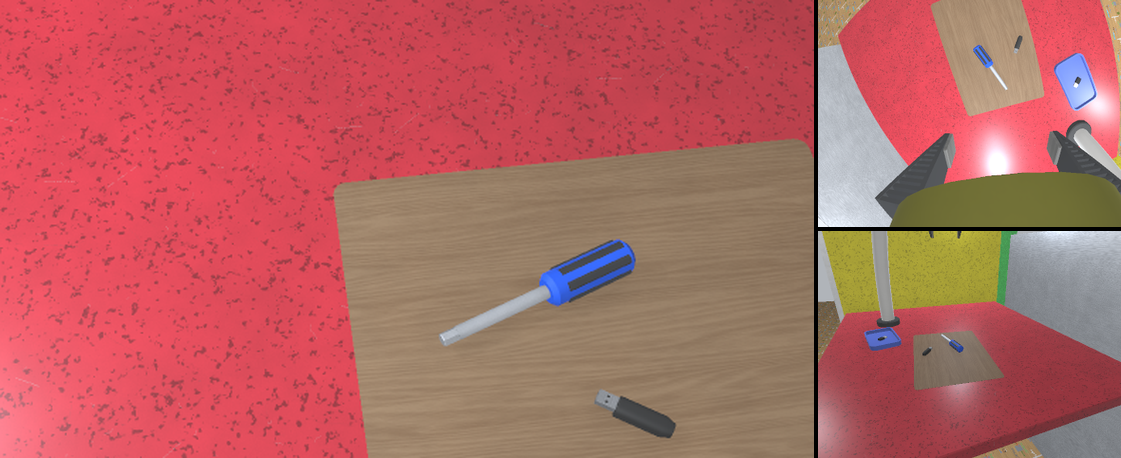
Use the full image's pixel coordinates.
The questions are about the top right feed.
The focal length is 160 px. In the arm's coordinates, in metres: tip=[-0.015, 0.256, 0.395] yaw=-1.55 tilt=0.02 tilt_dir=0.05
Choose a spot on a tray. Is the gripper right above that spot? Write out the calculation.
Tray: at (1068, 77)
Going straight down, the gripper lands at: (994, 72)
Gap right in the image ~ 0.204 m
Gap up in the image ~ -0.011 m
Image right, in the arm's axes = (cos(yaw), sin(yaw)) = (cos(-1.55), sin(-1.55)) = (0.021, -1.000)
Image up, in the arm's axes = (-sin(yaw), cos(yaw)) = (1.000, 0.021)
Move = gap right * image right + gap up * image up = 0.204 * (0.021, -1.000) + (-0.011) * (1.000, 0.021) = (-0.007, -0.204) m
Goal = tip + move = (-0.015, 0.256) + (-0.007, -0.204) = (-0.022, 0.052) m
Length of the move = sqrt((-0.007)**2 + (-0.204)**2) = 0.204 m
Lined up (within 0.02 m)? 0.204 >= 0.02, so no
